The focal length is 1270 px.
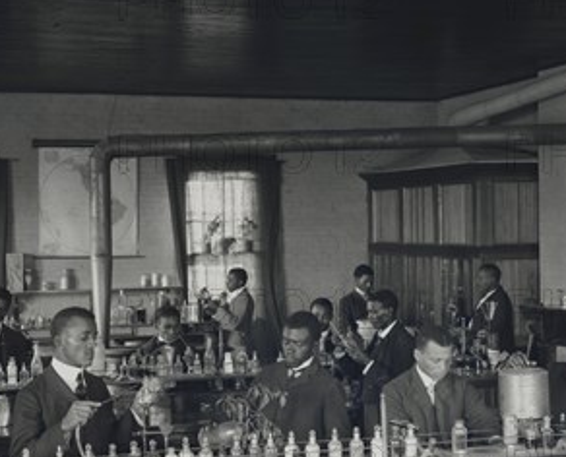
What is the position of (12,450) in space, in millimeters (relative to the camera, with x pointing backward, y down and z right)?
(-5858, 1029, -1254)

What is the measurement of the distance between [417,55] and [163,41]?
2.41 metres

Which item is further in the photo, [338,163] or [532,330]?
[338,163]

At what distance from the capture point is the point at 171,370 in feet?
34.8

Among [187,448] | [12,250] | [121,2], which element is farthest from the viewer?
[12,250]

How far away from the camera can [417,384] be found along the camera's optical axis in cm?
639

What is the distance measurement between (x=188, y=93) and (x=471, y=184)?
3.58 meters

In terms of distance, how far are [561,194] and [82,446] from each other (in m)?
6.93

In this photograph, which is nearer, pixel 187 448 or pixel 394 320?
pixel 187 448

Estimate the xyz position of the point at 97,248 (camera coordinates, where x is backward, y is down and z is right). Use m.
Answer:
(-13.21, 0.21, -1.92)

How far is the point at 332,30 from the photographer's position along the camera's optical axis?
32.4 ft

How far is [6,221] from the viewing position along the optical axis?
14.1m

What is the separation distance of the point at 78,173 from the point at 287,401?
7.91m

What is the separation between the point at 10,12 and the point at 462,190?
5655mm

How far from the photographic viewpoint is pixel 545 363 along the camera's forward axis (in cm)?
1166

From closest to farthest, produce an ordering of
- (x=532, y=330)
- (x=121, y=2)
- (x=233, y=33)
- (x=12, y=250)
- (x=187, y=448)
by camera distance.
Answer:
1. (x=187, y=448)
2. (x=121, y=2)
3. (x=233, y=33)
4. (x=532, y=330)
5. (x=12, y=250)

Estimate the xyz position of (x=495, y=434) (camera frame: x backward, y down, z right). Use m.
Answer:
(-6.22, 1.02, 1.05)

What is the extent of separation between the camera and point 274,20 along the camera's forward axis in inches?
368

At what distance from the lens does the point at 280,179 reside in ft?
49.9

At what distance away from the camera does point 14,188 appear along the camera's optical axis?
14163 millimetres

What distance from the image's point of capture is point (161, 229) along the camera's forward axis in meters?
14.8

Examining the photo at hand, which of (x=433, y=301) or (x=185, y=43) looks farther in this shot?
(x=433, y=301)

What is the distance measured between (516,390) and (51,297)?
9.31m
